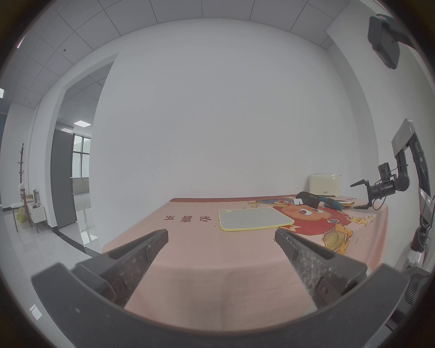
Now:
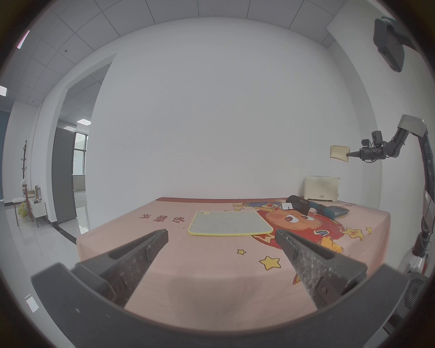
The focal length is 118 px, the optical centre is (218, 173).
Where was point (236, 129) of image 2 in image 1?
[246, 130]
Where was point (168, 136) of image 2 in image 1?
[180, 137]
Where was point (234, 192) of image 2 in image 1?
[246, 191]
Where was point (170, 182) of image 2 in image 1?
[182, 183]
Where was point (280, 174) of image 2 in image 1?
[286, 173]
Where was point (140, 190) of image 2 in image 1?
[151, 192]
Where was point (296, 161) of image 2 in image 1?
[300, 160]
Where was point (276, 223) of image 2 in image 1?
[294, 216]
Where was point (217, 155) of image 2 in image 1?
[229, 156]
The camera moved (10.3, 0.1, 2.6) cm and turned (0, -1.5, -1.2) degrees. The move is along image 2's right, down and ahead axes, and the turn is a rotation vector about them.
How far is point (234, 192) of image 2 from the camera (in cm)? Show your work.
Same point in image 1: (246, 191)
Lens distortion: small
With the camera's turn undone = (246, 191) rotated by (0, 1.5, 1.2) degrees = (249, 192)
Shift in x = 249 − 234 = 15 px
Pixels from centre = 249 − 218 = 31 px
Depth = (focal length × move right − pixels from centre × move ahead) / shift = (118 × 10.3 − 31 × 2.6) / 15 = (1215.4 − 80.6) / 15 = 1134.8 / 15 = 75.7 cm
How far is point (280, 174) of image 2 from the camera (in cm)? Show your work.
Same point in image 1: (286, 173)
Lens distortion: too large to triangulate
Depth by eye ≈ 77.4 cm
